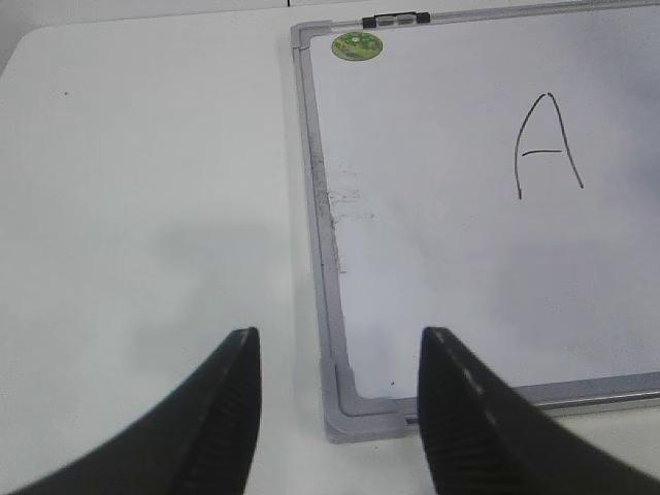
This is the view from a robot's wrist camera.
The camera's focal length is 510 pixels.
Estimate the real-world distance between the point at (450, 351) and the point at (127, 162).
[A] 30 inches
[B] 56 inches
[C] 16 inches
C
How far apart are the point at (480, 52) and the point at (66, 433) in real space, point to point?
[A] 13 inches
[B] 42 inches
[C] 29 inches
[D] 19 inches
D
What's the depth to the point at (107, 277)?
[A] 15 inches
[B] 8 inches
A
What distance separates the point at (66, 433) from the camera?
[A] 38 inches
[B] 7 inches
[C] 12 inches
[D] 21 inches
C
